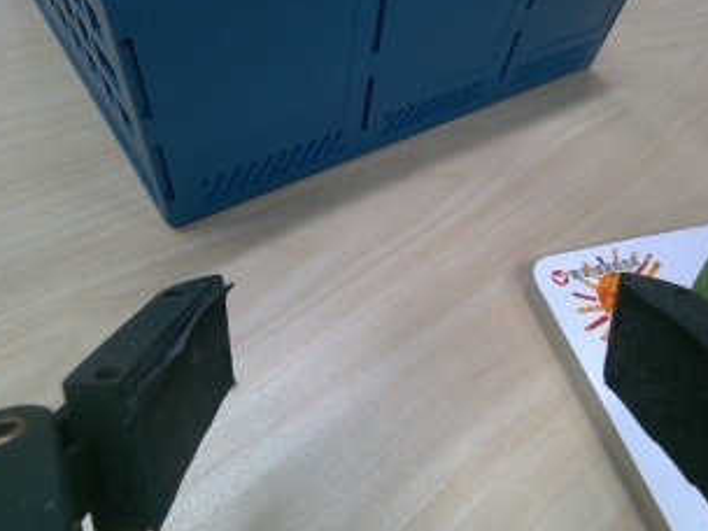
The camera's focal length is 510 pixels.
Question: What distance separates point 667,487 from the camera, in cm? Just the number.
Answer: 14.7

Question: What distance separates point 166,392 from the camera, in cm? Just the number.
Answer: 7.2

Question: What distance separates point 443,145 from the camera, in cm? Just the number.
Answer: 23.7

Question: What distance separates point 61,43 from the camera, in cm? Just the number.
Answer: 23.4

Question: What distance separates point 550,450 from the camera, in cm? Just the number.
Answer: 15.9

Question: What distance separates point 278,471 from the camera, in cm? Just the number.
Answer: 14.7

